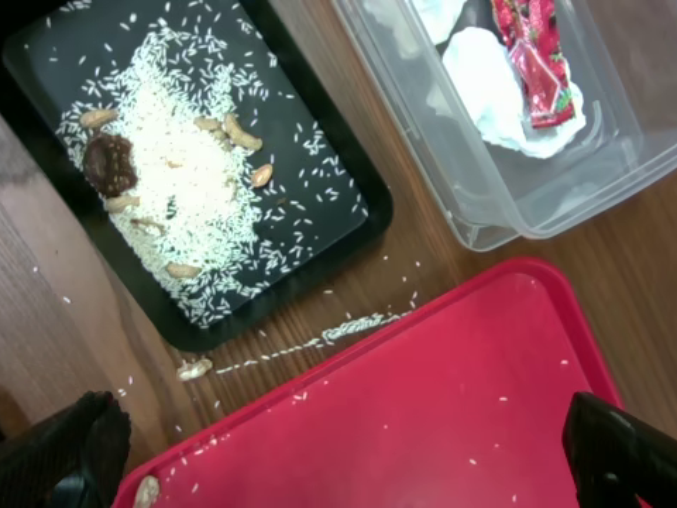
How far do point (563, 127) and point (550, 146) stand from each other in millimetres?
17

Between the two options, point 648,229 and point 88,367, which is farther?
point 648,229

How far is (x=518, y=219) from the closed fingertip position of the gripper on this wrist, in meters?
0.21

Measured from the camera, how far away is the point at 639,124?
0.38 meters

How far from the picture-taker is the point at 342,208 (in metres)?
0.36

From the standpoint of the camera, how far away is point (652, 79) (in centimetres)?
34.8

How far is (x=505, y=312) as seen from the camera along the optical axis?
38.5cm

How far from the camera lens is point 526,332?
38.9 centimetres

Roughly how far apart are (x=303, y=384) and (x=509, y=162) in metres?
0.25

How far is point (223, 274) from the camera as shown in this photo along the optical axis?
0.35 meters

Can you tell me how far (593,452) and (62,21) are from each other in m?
0.40

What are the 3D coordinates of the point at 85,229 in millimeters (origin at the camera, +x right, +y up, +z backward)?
(-170, 17, -309)

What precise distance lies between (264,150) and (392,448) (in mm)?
261

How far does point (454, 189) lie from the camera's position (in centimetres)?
36.6

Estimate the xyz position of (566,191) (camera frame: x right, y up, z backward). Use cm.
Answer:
(19.2, 5.3, -38.2)

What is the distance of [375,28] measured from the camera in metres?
0.35

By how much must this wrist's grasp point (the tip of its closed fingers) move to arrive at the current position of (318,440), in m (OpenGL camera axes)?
(-0.017, -0.116, -0.272)

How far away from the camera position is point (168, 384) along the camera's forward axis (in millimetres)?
352

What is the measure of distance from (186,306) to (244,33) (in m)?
0.21

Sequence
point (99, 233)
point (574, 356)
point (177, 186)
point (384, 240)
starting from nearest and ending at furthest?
point (99, 233) → point (177, 186) → point (384, 240) → point (574, 356)

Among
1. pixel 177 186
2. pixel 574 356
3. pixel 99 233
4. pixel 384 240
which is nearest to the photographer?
pixel 99 233

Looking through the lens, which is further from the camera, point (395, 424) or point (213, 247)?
point (395, 424)

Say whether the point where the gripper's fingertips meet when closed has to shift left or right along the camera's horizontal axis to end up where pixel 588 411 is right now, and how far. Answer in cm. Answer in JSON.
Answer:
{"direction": "right", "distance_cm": 4.7}

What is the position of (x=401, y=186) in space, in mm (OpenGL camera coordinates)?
(51, 54, -370)

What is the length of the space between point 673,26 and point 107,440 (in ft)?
1.32

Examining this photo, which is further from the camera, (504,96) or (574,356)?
(574,356)

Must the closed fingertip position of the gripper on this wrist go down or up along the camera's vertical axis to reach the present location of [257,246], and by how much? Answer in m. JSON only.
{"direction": "up", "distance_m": 0.040}
